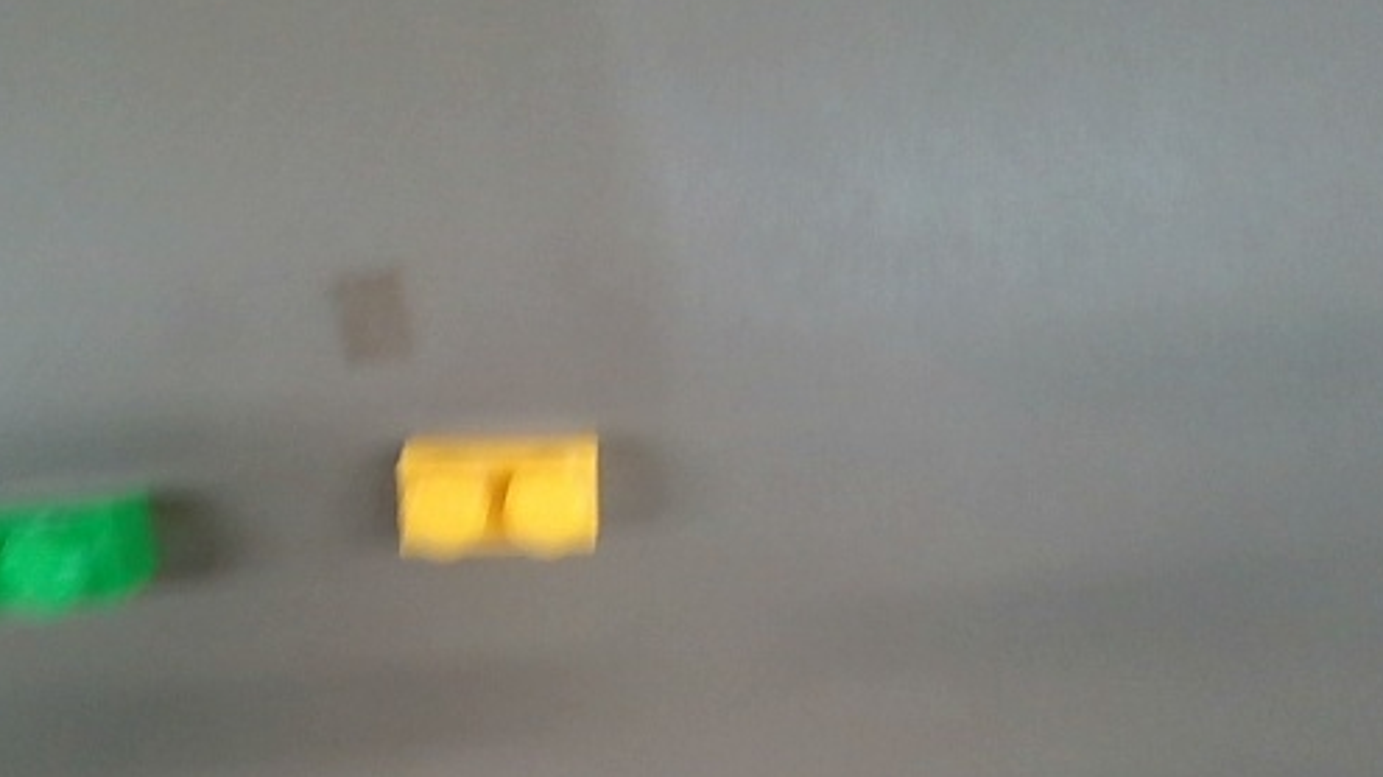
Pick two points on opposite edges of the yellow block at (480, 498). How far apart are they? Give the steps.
Real size: about 6.1 cm
Edge pixels: (400, 498), (596, 498)
Size in pixels = 596 - 400 = 196 px
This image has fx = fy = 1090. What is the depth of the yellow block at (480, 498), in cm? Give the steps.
Depth = focal length * real size / size in pixels = 1090 * 6.1 / 196 = 33.9 cm
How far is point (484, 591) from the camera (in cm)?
38.4
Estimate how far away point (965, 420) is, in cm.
37.7
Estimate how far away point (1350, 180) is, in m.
0.364
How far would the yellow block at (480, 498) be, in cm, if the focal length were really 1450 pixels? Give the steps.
Depth = focal length * real size / size in pixels = 1450 * 6.1 / 196 = 45.1 cm
